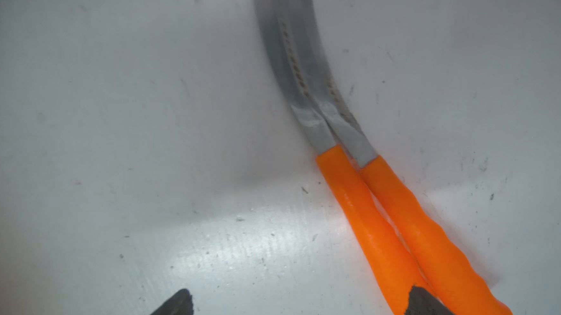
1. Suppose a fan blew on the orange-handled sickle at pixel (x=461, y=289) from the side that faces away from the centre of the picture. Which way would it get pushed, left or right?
Left.
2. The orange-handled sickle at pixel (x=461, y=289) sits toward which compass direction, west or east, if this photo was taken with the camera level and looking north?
East.
